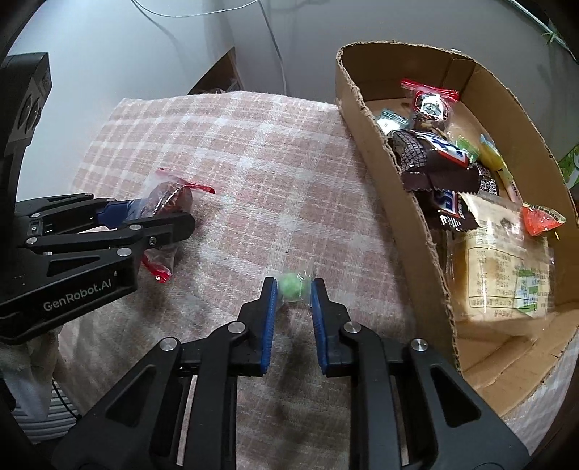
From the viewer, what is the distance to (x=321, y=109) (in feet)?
0.581

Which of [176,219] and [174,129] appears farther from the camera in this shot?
[174,129]

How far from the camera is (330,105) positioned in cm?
18.1

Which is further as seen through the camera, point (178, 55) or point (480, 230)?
point (178, 55)

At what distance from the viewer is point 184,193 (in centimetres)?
13.4

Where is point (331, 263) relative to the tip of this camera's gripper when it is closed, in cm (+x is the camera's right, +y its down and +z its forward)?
(2.4, -1.5, 0.8)

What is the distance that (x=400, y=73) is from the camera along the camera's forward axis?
14.4cm

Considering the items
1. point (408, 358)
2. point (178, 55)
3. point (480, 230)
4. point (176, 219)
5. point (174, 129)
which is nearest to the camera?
point (408, 358)

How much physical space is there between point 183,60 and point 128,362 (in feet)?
1.786

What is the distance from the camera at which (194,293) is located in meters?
0.141

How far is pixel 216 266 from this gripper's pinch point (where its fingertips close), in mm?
55

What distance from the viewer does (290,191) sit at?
0.155 meters

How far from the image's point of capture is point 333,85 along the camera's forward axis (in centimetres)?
53.1

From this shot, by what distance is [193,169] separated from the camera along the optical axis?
0.173 meters

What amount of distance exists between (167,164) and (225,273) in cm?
12.0

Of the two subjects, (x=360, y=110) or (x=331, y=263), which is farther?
(x=331, y=263)

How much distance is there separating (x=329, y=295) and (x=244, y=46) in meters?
0.671

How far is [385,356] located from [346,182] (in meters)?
0.119

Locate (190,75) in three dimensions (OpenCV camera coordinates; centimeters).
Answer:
(-23.3, -35.8, 39.1)

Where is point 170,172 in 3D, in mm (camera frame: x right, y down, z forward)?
(-107, -49, 175)

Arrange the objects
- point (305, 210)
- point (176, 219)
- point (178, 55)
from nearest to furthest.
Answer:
point (176, 219)
point (305, 210)
point (178, 55)

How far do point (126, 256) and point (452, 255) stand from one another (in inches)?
6.19

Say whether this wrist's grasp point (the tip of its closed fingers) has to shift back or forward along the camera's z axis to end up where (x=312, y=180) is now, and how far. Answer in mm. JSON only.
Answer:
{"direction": "forward", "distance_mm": 26}

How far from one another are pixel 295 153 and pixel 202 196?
0.260 feet

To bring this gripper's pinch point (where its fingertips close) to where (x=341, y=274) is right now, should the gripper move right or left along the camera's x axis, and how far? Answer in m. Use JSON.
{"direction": "right", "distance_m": 0.030}

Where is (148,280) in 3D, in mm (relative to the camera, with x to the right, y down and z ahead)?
(-113, 42, 148)

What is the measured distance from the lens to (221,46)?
0.427 m
